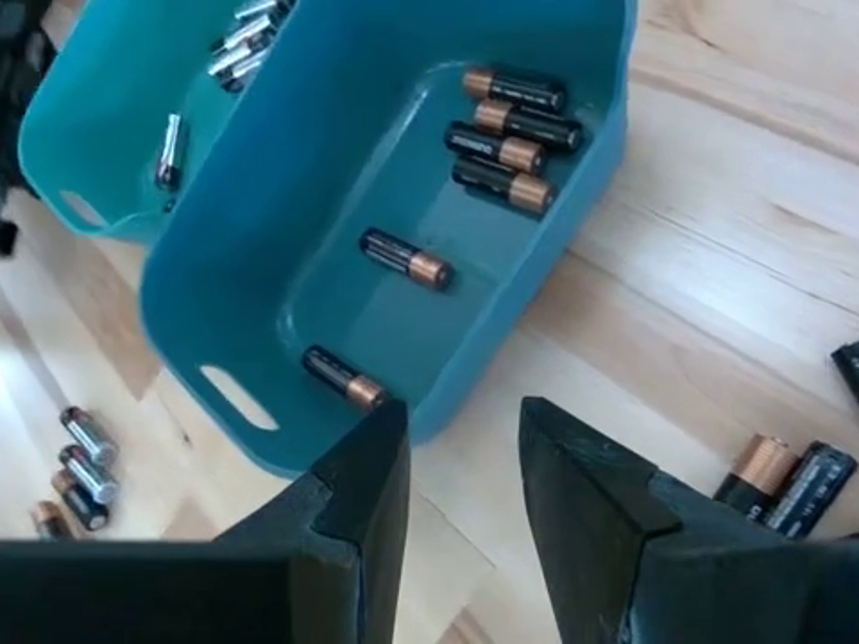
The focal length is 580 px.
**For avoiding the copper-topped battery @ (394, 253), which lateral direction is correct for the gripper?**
right

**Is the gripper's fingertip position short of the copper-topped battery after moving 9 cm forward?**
Yes.

